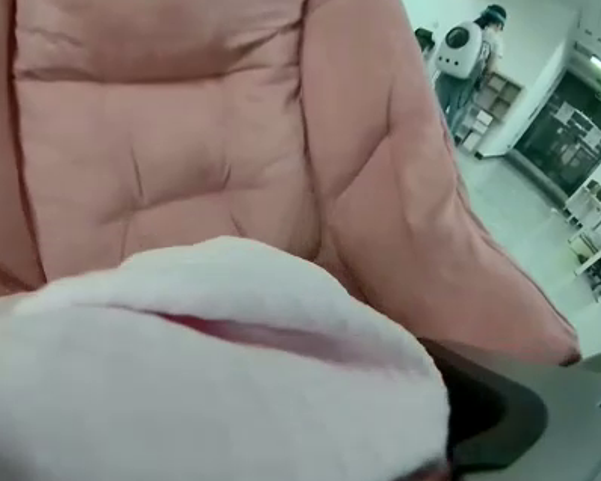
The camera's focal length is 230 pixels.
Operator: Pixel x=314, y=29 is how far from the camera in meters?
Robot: 0.243 m
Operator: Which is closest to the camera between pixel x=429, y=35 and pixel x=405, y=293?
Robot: pixel x=405, y=293
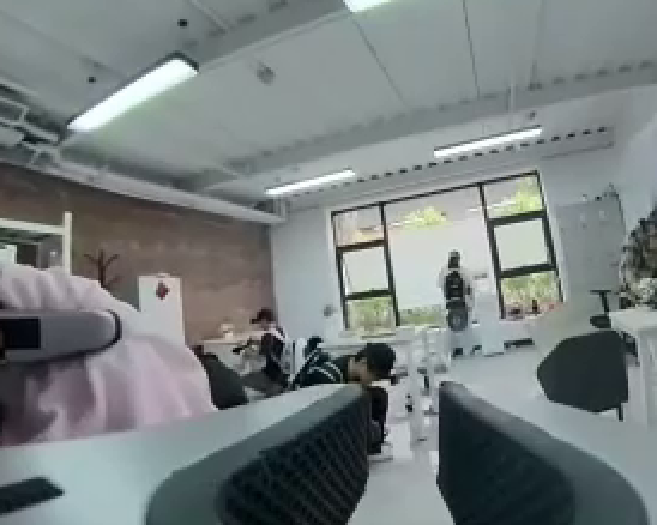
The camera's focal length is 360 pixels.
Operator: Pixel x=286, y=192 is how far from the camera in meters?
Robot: 5.057 m
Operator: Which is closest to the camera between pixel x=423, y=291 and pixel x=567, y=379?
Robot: pixel x=567, y=379
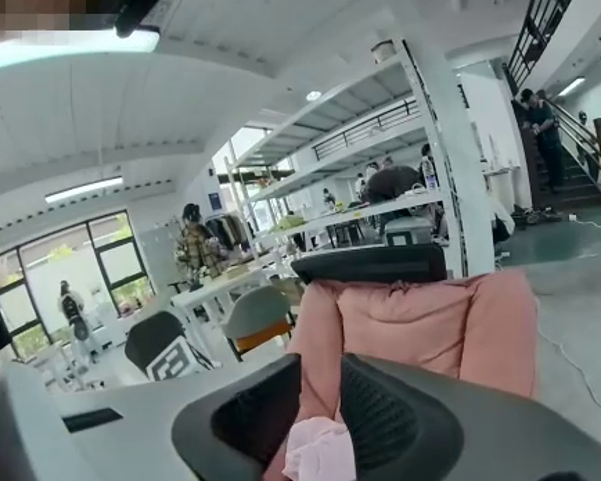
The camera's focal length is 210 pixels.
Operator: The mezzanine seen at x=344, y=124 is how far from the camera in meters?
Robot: 1.921 m
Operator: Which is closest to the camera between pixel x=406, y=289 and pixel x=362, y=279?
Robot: pixel x=406, y=289
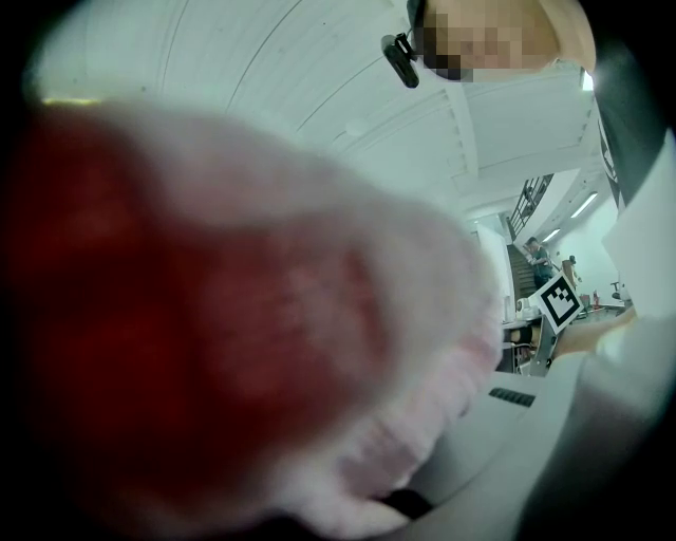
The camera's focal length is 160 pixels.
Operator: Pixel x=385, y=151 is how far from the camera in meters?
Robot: 1.940 m
